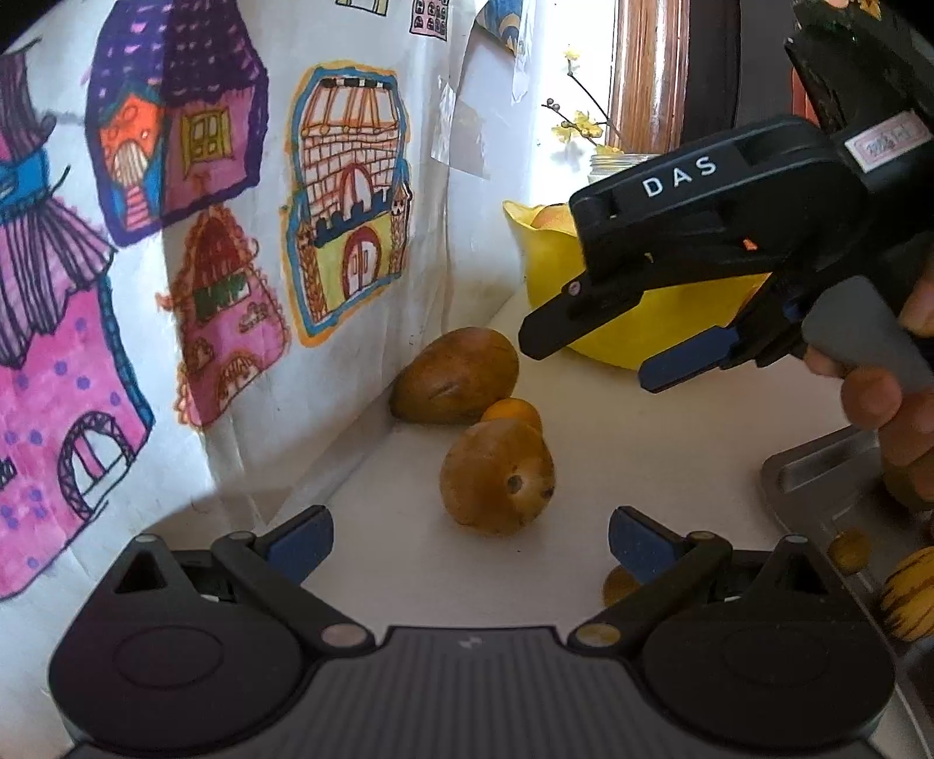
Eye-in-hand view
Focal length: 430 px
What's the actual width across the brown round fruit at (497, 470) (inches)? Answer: 1.9in.
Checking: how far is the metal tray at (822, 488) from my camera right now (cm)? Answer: 21.0cm.
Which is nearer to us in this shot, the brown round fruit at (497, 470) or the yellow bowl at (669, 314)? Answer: The brown round fruit.
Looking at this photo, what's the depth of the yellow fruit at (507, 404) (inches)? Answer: 8.5in.
